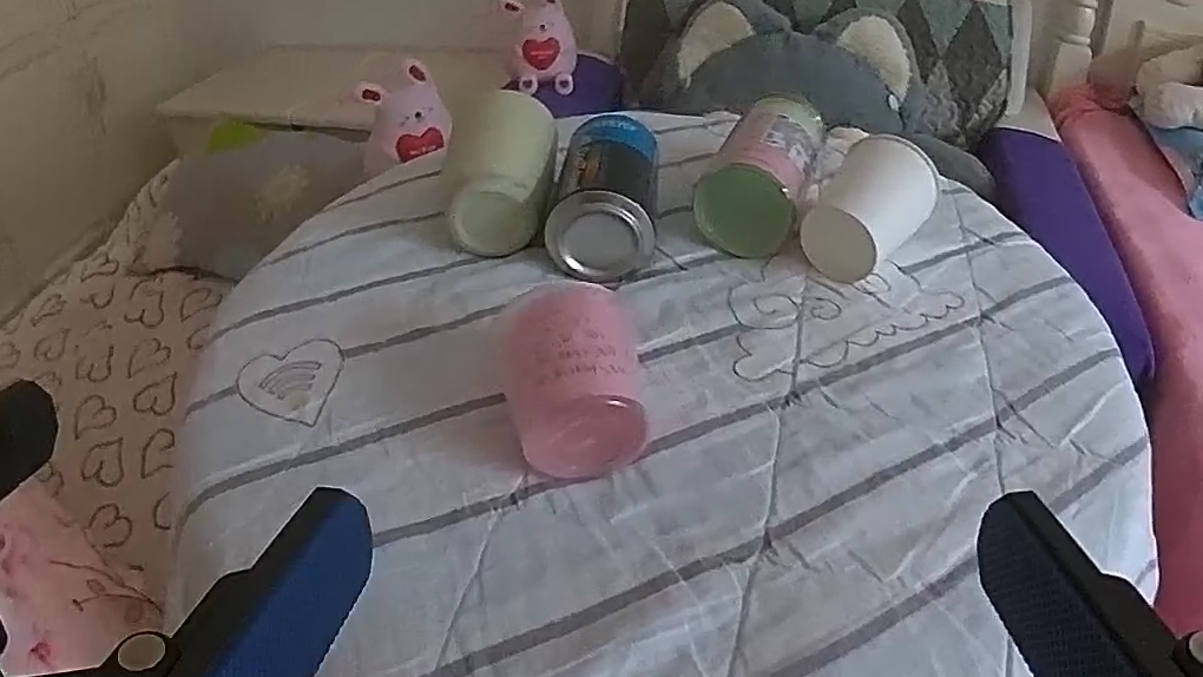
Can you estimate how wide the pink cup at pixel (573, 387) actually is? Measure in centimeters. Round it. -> Something like 6 centimeters.
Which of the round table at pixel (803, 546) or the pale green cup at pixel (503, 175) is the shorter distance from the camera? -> The round table, it seems.
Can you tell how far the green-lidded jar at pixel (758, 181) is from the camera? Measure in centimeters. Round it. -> Depth: 44 centimeters.
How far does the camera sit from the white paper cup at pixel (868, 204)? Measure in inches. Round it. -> Maybe 17 inches.
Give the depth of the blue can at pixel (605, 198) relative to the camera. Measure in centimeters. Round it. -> Close to 41 centimeters.
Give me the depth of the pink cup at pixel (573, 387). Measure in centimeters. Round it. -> Maybe 29 centimeters.
